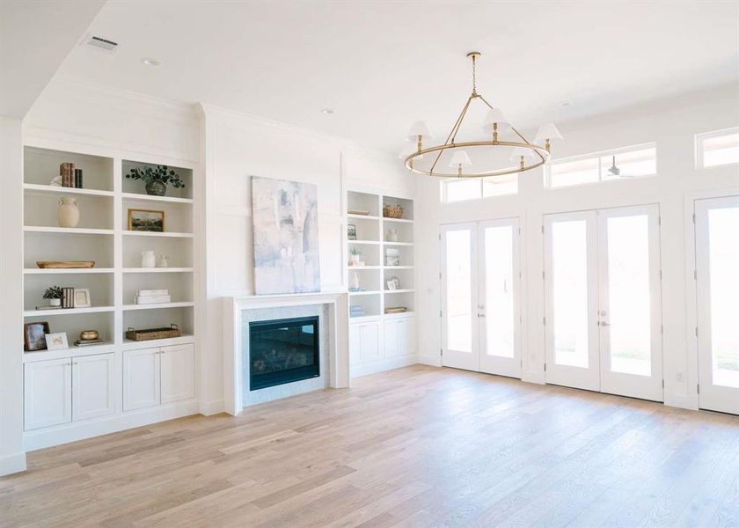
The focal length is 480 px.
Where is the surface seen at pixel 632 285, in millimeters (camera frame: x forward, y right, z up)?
(5621, 3088, -253)

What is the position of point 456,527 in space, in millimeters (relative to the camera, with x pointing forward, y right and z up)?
(2824, 512, -1557)

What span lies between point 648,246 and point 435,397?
3.02 meters

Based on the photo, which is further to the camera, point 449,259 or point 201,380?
point 449,259

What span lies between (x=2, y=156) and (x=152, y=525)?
2.94m

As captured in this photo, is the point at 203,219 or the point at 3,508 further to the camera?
the point at 203,219

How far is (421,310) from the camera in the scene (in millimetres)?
7840

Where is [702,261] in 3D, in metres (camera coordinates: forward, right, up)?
(5.10, 3.55, 0.02)

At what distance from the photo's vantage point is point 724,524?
9.26 feet

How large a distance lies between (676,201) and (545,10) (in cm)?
309

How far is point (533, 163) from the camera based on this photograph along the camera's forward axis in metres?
6.32

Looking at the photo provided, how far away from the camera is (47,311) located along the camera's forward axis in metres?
4.24

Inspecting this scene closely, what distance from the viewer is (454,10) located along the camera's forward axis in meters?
3.33

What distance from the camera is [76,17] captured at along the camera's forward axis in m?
2.29

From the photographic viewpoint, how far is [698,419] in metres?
4.79

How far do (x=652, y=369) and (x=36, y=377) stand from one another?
20.6 ft

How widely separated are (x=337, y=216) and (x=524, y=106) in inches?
108

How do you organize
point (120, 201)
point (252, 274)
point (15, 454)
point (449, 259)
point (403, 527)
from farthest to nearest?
point (449, 259) → point (252, 274) → point (120, 201) → point (15, 454) → point (403, 527)

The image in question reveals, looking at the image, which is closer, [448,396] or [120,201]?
[120,201]

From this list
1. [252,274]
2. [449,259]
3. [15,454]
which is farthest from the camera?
[449,259]

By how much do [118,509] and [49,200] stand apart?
3028 mm

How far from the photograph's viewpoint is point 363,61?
4145 millimetres

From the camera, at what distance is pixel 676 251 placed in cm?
528
